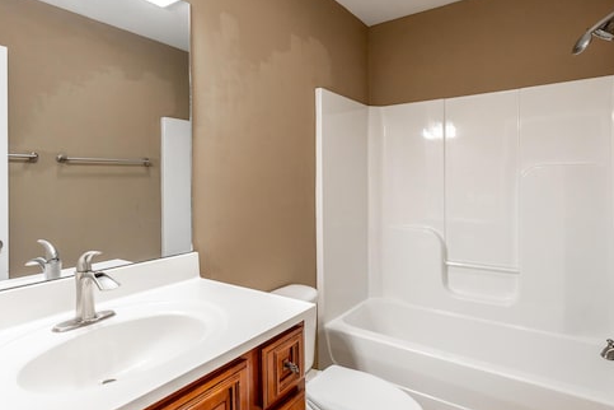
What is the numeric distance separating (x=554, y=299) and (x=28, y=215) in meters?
2.63

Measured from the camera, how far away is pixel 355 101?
264 cm

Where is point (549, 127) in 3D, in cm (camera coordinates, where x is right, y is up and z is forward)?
(140, 45, 231)

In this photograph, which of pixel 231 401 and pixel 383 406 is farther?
pixel 383 406

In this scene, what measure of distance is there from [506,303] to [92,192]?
2405 mm

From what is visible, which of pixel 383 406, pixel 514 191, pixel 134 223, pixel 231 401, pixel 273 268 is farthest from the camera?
pixel 514 191

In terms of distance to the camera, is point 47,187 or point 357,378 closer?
point 47,187

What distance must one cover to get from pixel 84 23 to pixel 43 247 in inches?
27.6

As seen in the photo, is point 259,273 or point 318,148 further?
point 318,148

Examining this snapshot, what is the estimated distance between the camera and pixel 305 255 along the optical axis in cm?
214

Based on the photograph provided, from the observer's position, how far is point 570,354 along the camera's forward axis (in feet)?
7.43

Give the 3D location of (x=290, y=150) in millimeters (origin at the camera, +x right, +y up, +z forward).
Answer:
(-94, 289, 1981)

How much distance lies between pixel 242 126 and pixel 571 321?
2.13 metres

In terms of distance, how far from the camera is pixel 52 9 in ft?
3.34

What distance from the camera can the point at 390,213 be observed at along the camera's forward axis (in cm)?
281

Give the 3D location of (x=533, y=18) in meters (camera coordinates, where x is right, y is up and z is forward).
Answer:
(1.33, 1.11, 2.31)

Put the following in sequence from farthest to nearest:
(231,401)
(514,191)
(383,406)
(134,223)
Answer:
(514,191), (383,406), (134,223), (231,401)

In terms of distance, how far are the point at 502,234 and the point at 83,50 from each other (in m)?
2.44

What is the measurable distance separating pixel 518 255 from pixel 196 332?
6.88 feet

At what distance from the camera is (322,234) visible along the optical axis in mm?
2222

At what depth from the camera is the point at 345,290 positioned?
2.48m

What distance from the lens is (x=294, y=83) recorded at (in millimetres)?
1994

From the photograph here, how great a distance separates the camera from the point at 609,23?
1762 mm
